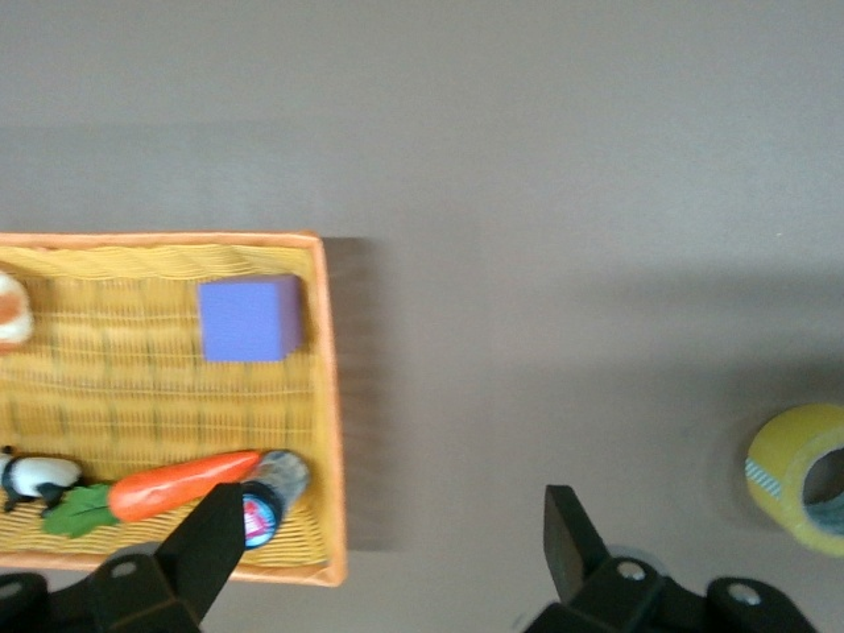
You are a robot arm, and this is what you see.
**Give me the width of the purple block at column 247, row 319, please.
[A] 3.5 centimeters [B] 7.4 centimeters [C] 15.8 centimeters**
B

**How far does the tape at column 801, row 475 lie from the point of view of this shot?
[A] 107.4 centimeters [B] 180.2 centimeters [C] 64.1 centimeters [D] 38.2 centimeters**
D

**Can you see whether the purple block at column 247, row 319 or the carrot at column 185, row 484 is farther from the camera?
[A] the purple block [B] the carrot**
B

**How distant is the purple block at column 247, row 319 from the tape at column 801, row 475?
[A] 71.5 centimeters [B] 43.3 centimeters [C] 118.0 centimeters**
B

